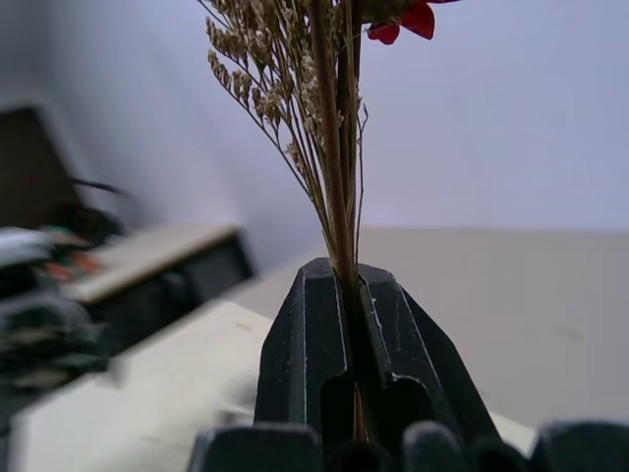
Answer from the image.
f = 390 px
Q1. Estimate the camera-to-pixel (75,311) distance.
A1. Depth: 28.5 centimetres.

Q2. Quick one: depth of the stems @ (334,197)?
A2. Around 8.4 centimetres.

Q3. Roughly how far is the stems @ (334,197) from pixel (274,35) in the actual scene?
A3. 4.1 centimetres

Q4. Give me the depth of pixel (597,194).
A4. I'd say 55.8 centimetres.

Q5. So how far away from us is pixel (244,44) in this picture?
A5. That's 9.9 centimetres.

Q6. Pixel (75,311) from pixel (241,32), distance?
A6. 26.6 centimetres

